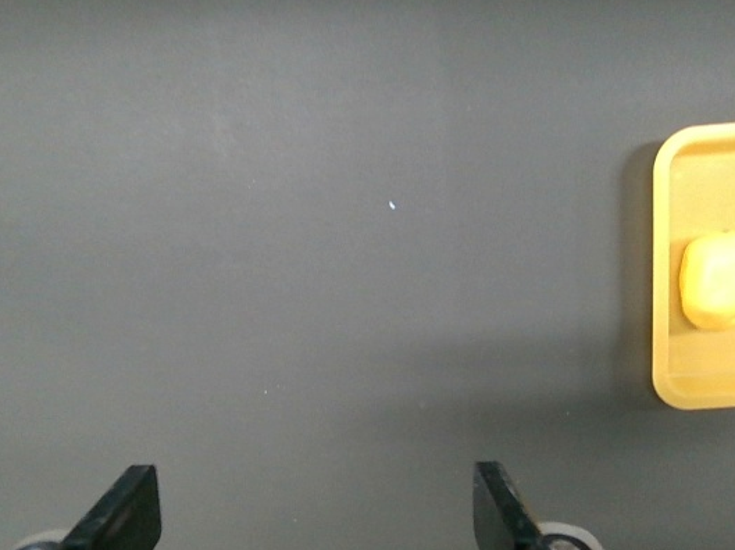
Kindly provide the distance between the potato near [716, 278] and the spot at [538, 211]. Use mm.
165
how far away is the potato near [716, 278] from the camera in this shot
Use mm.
487
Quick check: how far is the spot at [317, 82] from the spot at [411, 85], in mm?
89
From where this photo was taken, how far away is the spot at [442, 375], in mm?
545
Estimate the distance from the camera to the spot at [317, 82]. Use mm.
512
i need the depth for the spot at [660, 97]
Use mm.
514
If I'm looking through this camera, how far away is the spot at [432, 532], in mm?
565
